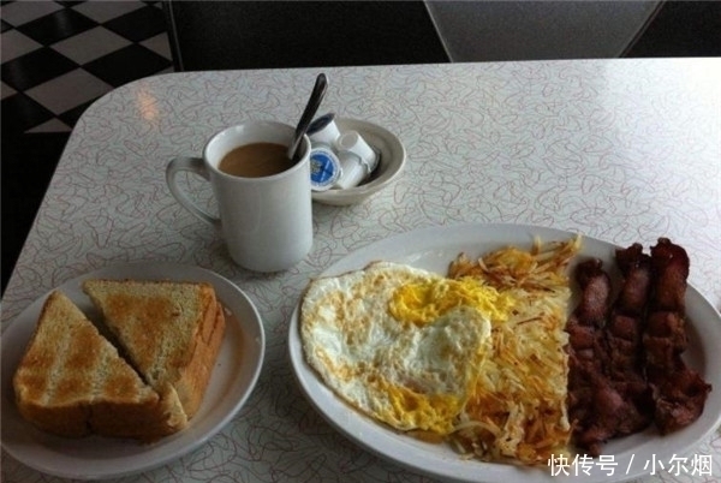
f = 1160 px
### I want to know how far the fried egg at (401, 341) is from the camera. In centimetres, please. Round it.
80 cm

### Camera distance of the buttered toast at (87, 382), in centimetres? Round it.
75 cm

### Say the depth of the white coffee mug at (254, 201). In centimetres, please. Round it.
83 cm

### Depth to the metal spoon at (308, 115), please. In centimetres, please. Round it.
84 cm

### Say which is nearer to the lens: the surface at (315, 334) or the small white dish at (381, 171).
the surface at (315, 334)

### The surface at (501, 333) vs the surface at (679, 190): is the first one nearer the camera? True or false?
true

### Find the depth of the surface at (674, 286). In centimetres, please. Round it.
82 cm

